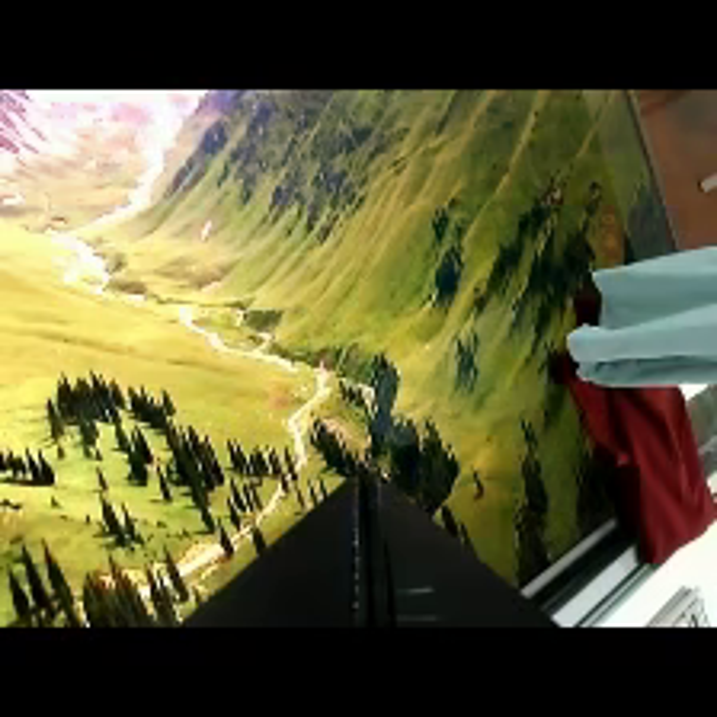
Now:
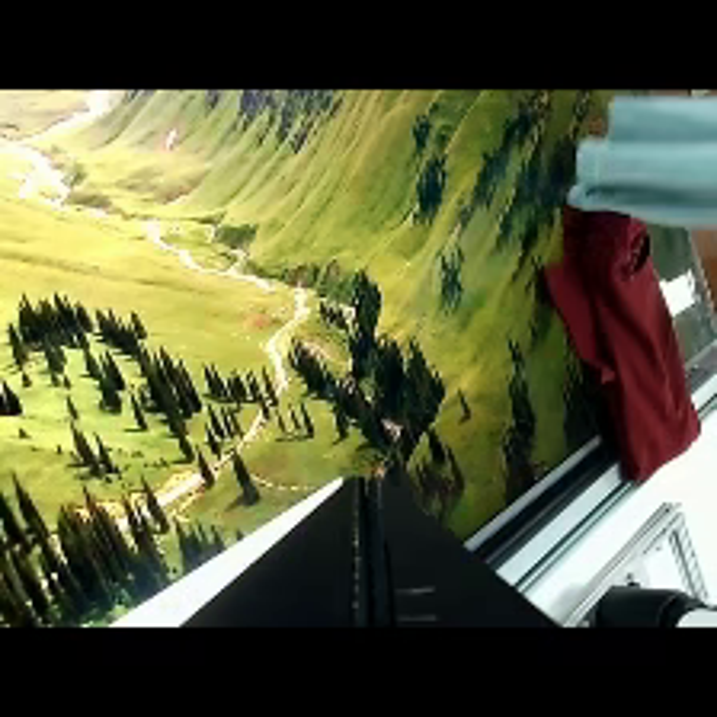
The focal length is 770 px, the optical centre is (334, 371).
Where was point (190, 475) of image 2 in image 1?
[210, 545]
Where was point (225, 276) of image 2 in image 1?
[251, 357]
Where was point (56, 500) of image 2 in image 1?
[82, 568]
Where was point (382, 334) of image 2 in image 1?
[398, 413]
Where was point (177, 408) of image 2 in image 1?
[201, 481]
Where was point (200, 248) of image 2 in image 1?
[228, 330]
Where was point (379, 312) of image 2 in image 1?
[396, 392]
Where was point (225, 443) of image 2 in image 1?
[245, 516]
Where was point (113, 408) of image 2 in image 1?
[141, 480]
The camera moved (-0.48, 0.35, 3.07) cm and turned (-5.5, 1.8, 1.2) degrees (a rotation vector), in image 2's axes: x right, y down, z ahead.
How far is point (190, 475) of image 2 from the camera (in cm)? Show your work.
Match in image 1: (210, 545)
Lens distortion: small
Corrected for the turn = (210, 545) rotated by (5.5, -1.8, -1.2) degrees = (190, 472)
Disparity in y = 472 - 475 = -3 px, too small to triangulate
Depth ≈ 54.7 cm
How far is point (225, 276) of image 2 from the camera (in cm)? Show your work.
Match in image 1: (251, 357)
Lens distortion: small
Corrected for the turn = (251, 357) rotated by (5.5, -1.8, -1.2) degrees = (225, 285)
Disparity in y = 285 - 276 = 9 px, too small to triangulate
Depth ≈ 59.8 cm
